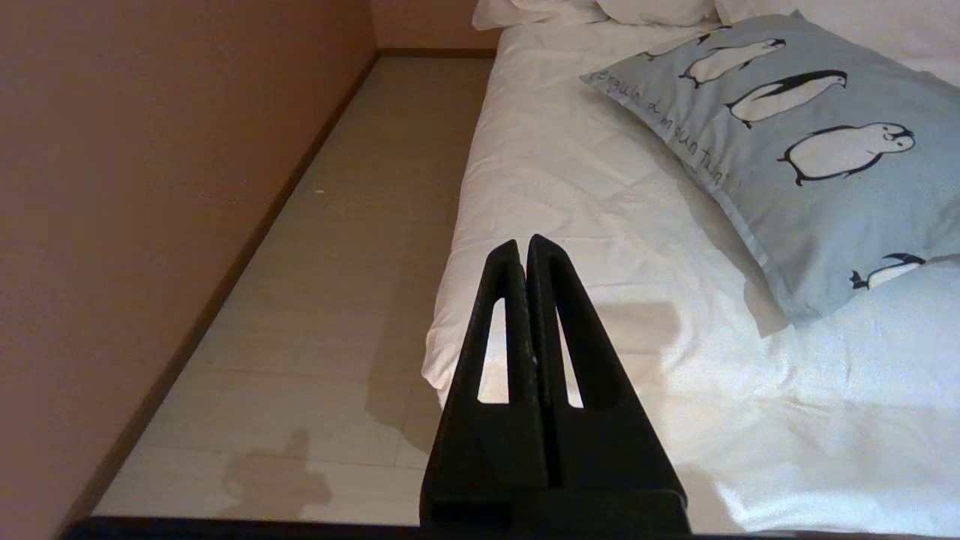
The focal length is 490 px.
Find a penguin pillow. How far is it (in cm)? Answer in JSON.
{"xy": [810, 195], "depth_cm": 48.9}
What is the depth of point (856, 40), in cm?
87.2
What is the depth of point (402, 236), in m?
1.450
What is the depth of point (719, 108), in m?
0.615
